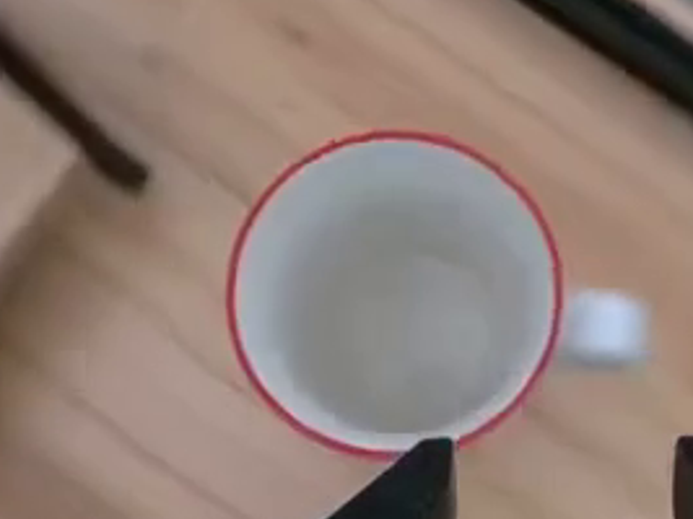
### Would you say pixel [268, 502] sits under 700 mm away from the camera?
yes

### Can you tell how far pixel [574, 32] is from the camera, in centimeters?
33.9 cm

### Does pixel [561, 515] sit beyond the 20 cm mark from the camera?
yes

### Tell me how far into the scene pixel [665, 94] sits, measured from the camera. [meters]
0.331 m

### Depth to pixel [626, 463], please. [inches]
11.9 in

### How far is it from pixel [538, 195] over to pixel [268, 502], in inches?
6.1 in

